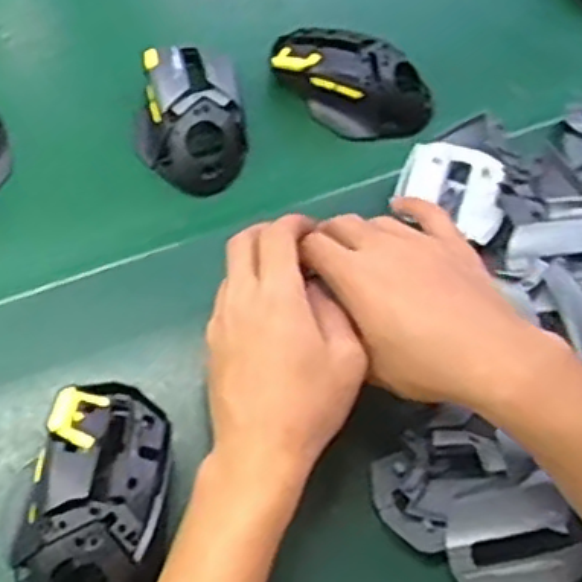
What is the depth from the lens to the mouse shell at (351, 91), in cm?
62.0
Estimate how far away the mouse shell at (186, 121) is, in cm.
60.0
